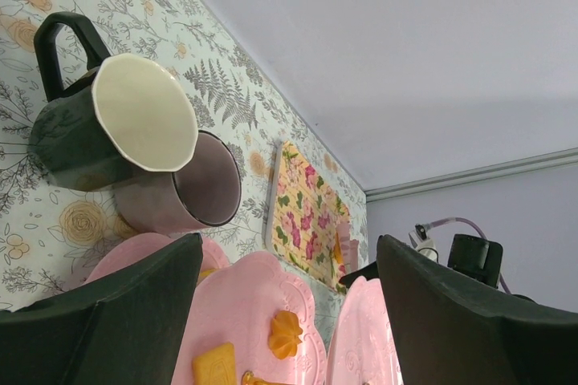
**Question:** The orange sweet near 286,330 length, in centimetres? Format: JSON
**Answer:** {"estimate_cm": 4.3}

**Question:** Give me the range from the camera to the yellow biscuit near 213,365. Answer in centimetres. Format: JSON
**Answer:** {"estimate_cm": 23.9}

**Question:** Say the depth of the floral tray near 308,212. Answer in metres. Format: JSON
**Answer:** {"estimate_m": 0.653}

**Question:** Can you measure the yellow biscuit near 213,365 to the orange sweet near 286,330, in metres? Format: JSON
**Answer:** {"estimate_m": 0.087}

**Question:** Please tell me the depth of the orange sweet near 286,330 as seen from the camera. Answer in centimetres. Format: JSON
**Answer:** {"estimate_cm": 31.0}

